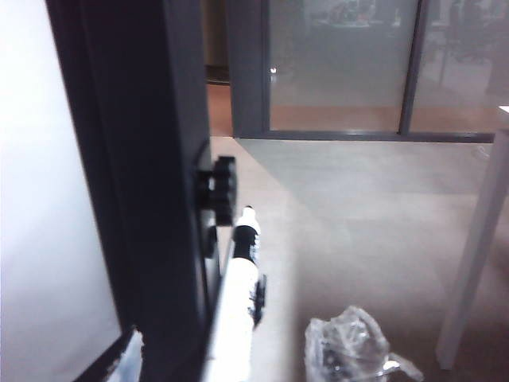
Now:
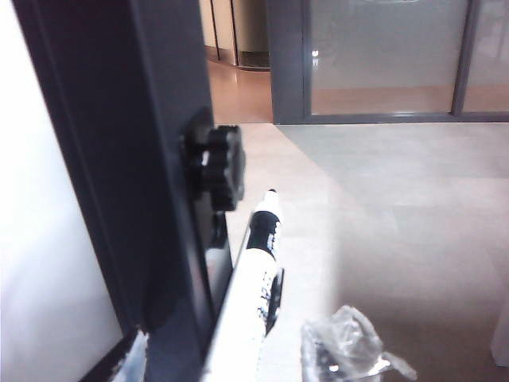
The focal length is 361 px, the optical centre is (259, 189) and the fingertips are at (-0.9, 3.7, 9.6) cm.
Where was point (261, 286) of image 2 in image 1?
[248, 289]
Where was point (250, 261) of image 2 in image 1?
[237, 268]
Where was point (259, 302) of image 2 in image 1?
[248, 303]
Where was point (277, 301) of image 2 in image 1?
[261, 302]
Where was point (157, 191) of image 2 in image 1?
[175, 209]
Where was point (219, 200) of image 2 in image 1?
[220, 218]
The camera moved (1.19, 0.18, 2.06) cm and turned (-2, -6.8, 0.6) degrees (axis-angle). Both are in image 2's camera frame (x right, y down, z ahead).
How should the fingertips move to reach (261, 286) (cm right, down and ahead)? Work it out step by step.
Match in image 1: (248, 289)
Lens distortion: small
Without the rotation = (248, 289) rotated by (2, 6.8, -0.6) degrees = (292, 276)
Shift in x = 292 - 261 = 31 px
Pixels from centre = 292 - 259 = 33 px
Depth = (focal length * move right - pixels from centre * move ahead) / shift = (361 * 1.19 - 33 * 2.06) / 31 = (429.59 - 67.98) / 31 = 361.61 / 31 = 11.7 cm
Right of the camera = (x - centre x) * depth / focal length = (261 - 259) * 11.7 / 361 = 0.1 cm
Down from the camera = (y - centre y) * depth / focal length = (286 - 189) * 11.7 / 361 = 3.1 cm
From the fingertips = (right, down, depth) - fingertips = (0.1, 3.1, 11.7) - (-0.9, 3.7, 9.6) = (1.0, -0.6, 2.1) cm
Between the fingers? no
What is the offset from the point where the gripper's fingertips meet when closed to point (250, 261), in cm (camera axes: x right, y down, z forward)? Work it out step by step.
Match in image 1: (237, 268)
Lens distortion: small
Without the rotation = (237, 268) rotated by (2, 6.8, -0.6) degrees = (281, 255)
Shift in x = 281 - 250 = 31 px
Pixels from centre = 281 - 259 = 22 px
Depth = (focal length * move right - pixels from centre * move ahead) / shift = (361 * 1.19 - 22 * 2.06) / 31 = (429.59 - 45.32) / 31 = 384.27 / 31 = 12.4 cm
Right of the camera = (x - centre x) * depth / focal length = (250 - 259) * 12.4 / 361 = -0.3 cm
Down from the camera = (y - centre y) * depth / focal length = (261 - 189) * 12.4 / 361 = 2.5 cm
From the fingertips = (right, down, depth) - fingertips = (-0.3, 2.5, 12.4) - (-0.9, 3.7, 9.6) = (0.6, -1.2, 2.8) cm
Between the fingers? no
